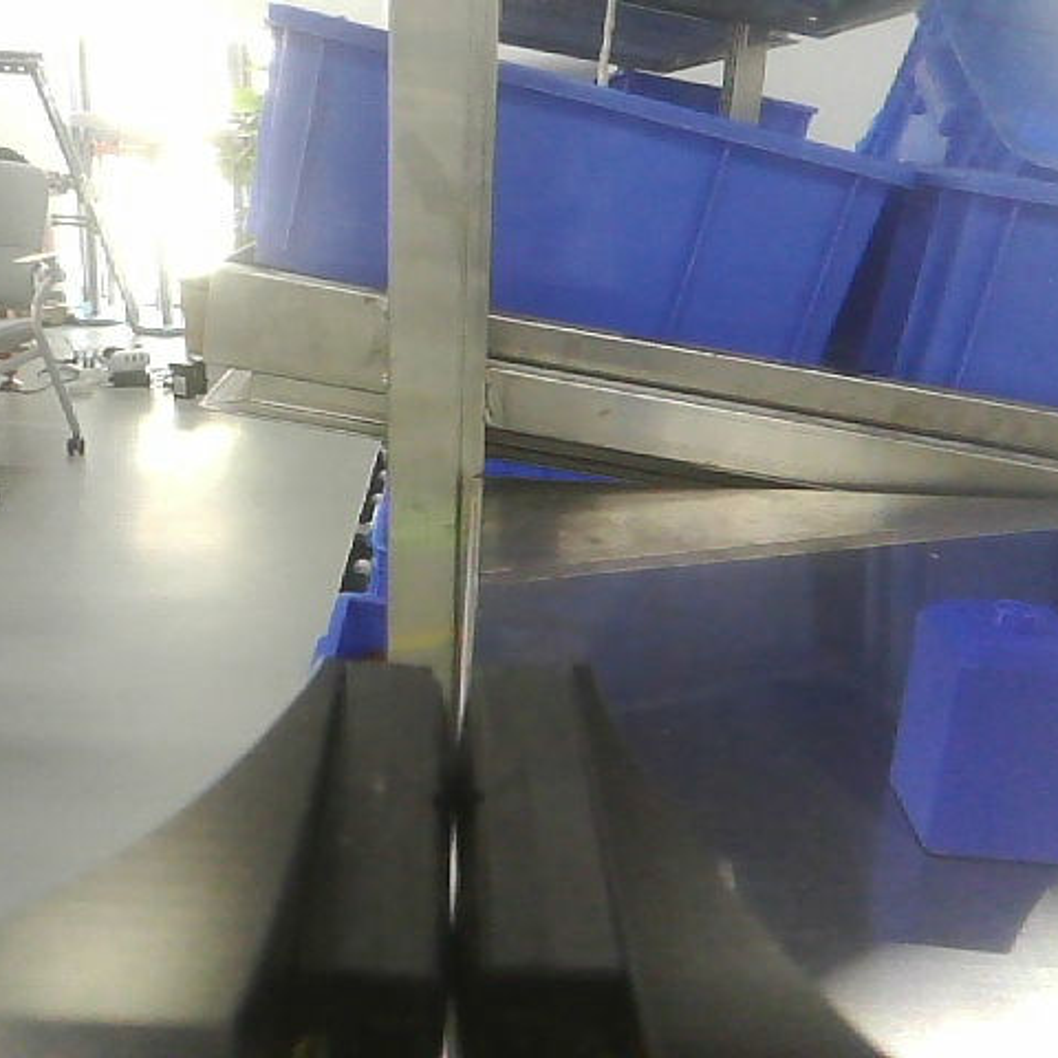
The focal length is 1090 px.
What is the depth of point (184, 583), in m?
2.229
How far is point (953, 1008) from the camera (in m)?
0.285
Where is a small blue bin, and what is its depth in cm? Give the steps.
Position in the image: (1006, 688)
Edges: (979, 856), (1024, 602)
Span in the image = √((1024 - 979)² + (856 - 602)²) = 258 px
Actual span ≈ 8.2 cm
Depth = focal length × actual span / span in the image = 1090 × 8.2 / 258 = 34.6 cm
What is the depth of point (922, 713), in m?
0.360
